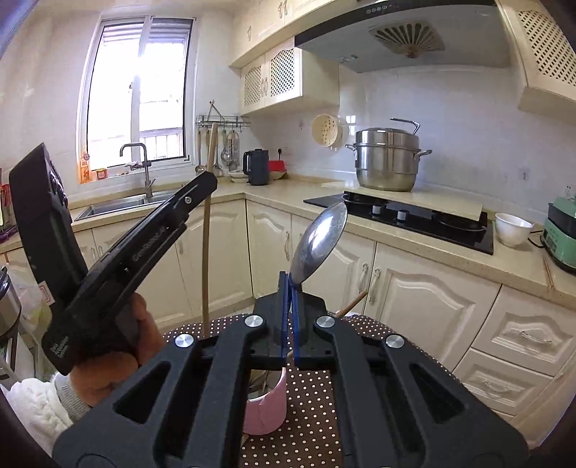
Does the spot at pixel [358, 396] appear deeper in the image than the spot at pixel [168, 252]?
Nope
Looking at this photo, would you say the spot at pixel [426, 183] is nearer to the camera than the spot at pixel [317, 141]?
Yep
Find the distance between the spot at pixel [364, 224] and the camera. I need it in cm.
66.5
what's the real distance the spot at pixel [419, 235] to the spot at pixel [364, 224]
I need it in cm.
17.4
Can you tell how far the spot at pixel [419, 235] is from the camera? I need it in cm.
57.0
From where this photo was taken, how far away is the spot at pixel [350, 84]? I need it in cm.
115.2
